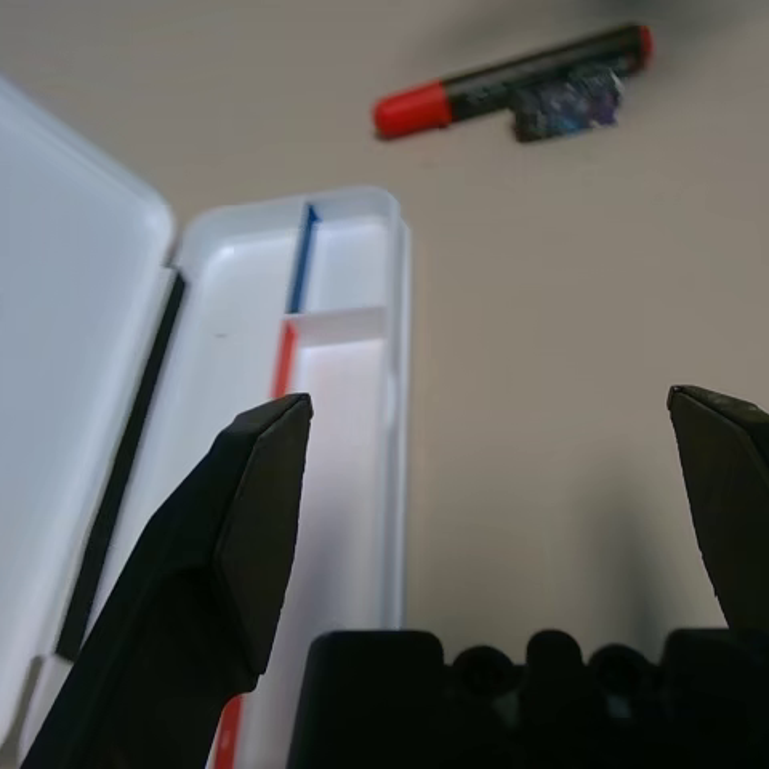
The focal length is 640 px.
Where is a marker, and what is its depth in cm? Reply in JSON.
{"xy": [462, 96], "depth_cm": 27.2}
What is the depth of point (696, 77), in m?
0.274
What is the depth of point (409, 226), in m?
0.244
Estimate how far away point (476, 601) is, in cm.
15.6
